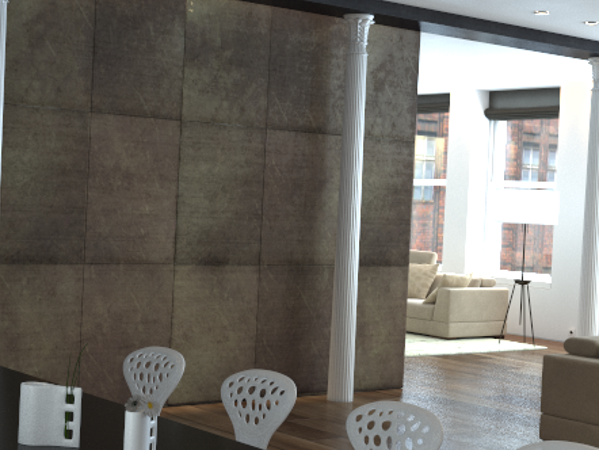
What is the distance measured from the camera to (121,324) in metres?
8.10

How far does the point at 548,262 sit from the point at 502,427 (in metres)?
6.62

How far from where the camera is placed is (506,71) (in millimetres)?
13113

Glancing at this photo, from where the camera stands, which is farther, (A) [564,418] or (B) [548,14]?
(B) [548,14]

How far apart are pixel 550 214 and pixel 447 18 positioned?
14.2ft

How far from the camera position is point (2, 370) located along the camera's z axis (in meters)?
4.86

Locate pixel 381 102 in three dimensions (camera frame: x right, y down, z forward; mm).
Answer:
(646, -971, 9538)

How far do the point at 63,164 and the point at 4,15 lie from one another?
1.09m

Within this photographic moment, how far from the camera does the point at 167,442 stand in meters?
3.63

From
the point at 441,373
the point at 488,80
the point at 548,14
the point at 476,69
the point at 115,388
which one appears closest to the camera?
the point at 115,388

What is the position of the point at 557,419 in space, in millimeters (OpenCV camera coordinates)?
(1608, 1213, 7597)

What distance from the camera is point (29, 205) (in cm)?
762

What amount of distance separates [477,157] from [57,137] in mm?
8485

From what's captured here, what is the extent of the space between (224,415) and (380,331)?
1913 mm

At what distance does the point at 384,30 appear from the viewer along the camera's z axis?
31.3 ft

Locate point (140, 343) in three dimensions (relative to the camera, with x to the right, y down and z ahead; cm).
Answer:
(-109, 81, 821)

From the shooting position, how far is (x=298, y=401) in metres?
8.90

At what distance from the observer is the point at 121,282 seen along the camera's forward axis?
318 inches

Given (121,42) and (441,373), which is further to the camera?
(441,373)

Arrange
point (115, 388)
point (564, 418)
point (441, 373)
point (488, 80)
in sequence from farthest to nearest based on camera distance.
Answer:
1. point (488, 80)
2. point (441, 373)
3. point (115, 388)
4. point (564, 418)

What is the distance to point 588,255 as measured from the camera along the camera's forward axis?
1090cm

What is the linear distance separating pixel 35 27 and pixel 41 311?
5.97 ft

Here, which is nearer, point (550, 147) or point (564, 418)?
point (564, 418)
